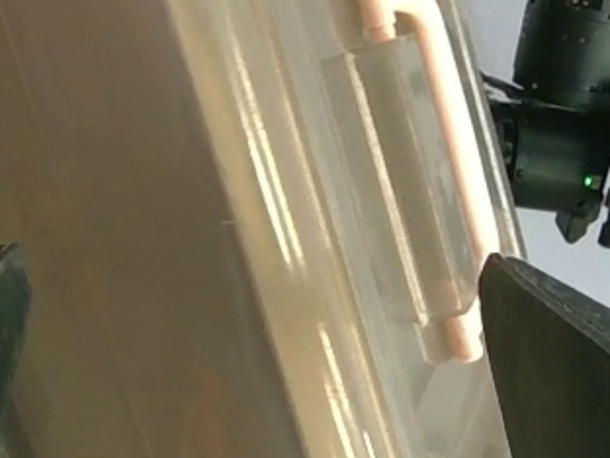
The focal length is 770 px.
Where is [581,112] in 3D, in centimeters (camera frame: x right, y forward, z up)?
(13.9, 39.0, 5.9)

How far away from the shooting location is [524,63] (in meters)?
0.393

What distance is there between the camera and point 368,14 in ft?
0.703

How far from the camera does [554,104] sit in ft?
1.282

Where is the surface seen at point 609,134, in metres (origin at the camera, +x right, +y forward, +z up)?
(0.152, 0.389, 0.048)

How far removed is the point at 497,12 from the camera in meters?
0.660

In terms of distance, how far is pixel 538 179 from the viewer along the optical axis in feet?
1.310

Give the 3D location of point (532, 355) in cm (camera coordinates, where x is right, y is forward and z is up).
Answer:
(3.6, 12.5, -2.0)

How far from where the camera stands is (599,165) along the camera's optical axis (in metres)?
0.393

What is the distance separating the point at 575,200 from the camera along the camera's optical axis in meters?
0.403

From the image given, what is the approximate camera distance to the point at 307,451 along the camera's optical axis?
0.172m

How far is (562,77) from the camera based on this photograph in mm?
383
